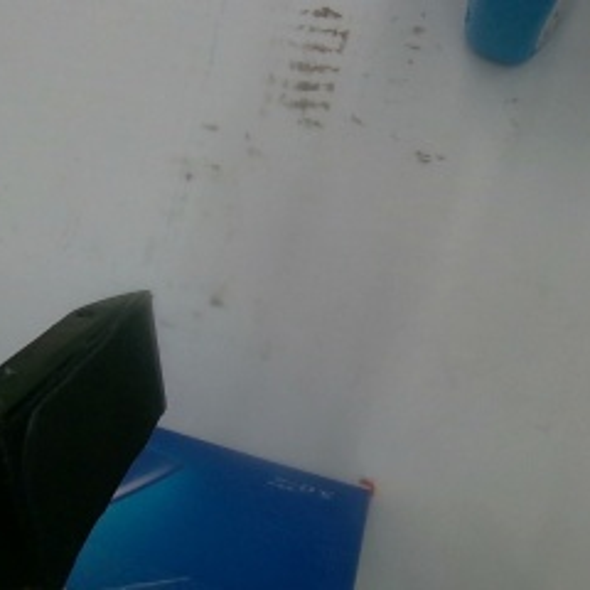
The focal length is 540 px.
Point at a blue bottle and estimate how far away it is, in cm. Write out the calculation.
Location: (497, 35)
Opposite edges: (465, 33), (546, 33)
Size in the image = 546 − 465 = 81 px
Actual size ≈ 4.3 cm
Distance = focal length × actual size / size in the image = 540 × 4.3 / 81 = 28.7 cm
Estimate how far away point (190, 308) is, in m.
0.311
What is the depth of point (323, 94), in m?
0.310
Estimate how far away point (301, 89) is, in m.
0.311
